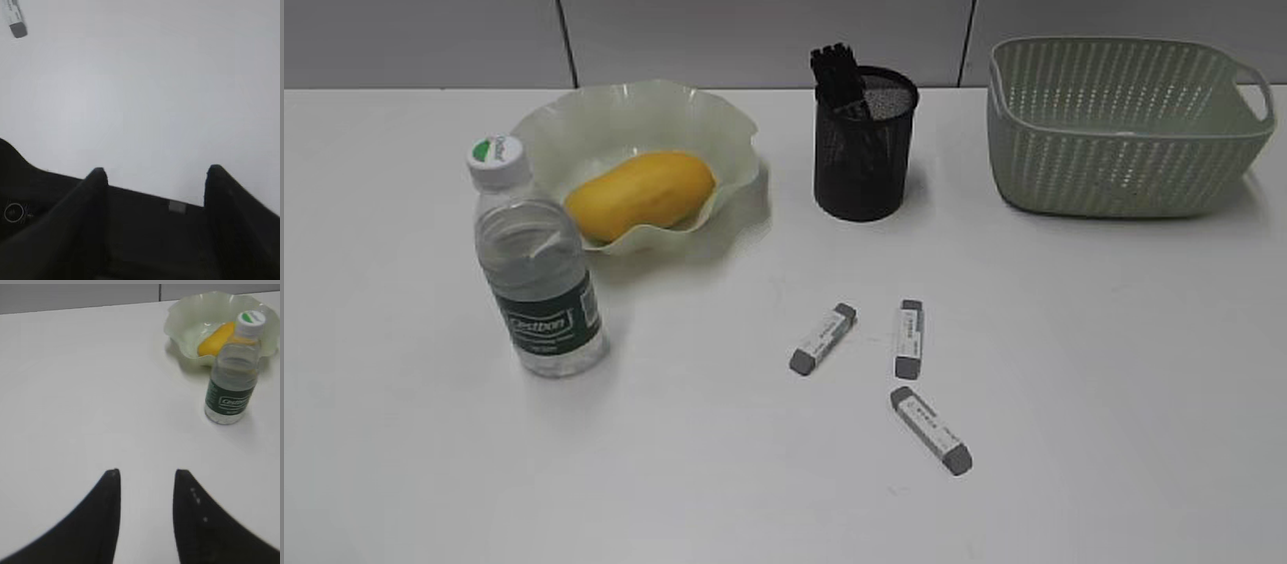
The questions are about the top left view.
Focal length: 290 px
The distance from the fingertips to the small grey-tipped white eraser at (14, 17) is 30 cm.
